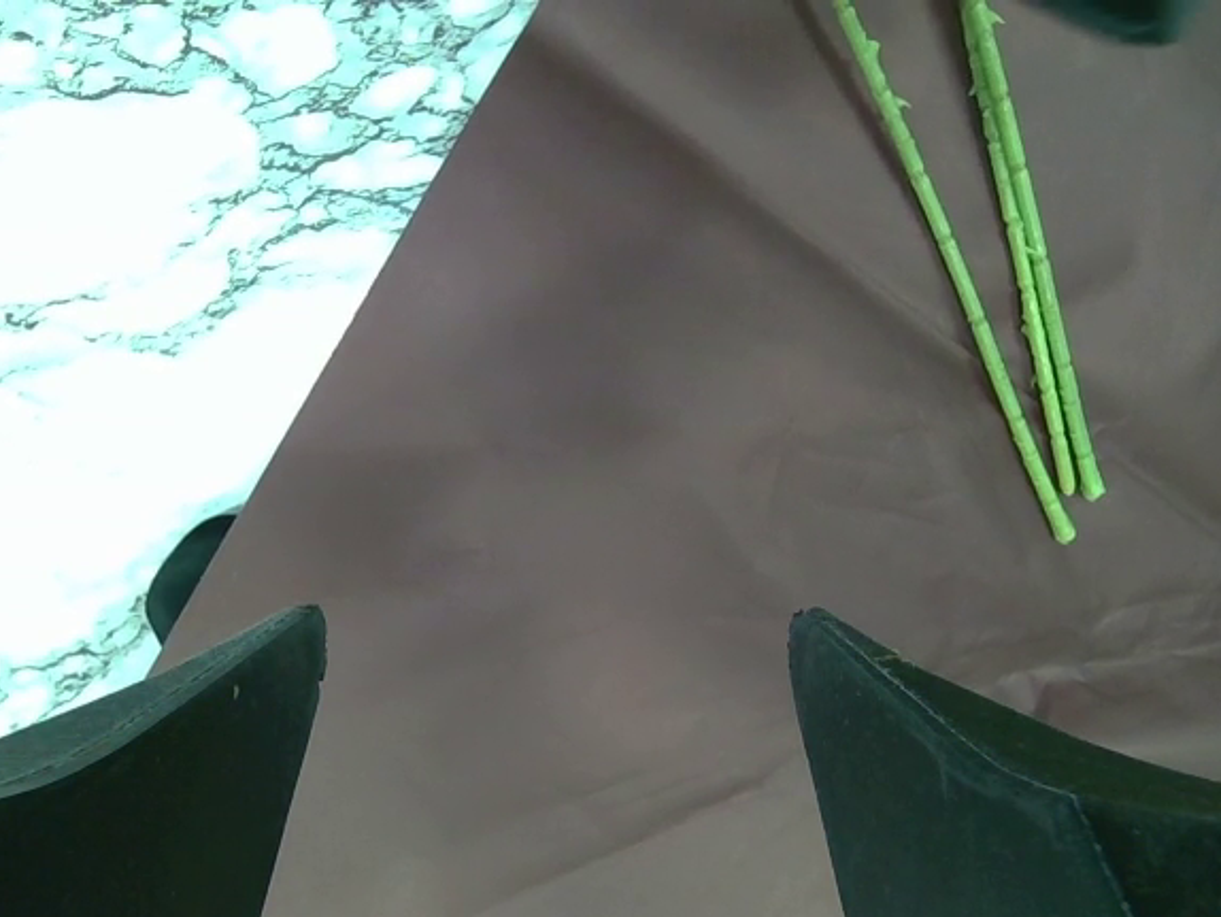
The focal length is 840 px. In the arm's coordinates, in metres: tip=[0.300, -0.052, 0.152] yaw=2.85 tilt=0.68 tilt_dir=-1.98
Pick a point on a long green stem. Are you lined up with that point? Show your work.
Long green stem: pixel (864, 47)
Going straight down, the gripper lands at: (531, 498)
Error right in the picture: about 0.105 m
Error up in the picture: about 0.141 m
Picture right, in the arm's axes = (cos(yaw), sin(yaw)) = (cos(2.85), sin(2.85)) = (-0.958, 0.287)
Picture up, in the arm's axes = (-sin(yaw), cos(yaw)) = (-0.287, -0.958)
Move = error right * picture right + error up * picture up = 0.105 * (-0.958, 0.287) + 0.141 * (-0.287, -0.958) = (-0.141, -0.105) m
New position = tip + move = (0.300, -0.052) + (-0.141, -0.105) = (0.159, -0.157) m
Length of the move = sqrt((-0.141)^2 + (-0.105)^2) = 0.176 m
Lined up (within 0.02 m)? 0.176 >= 0.02, so no
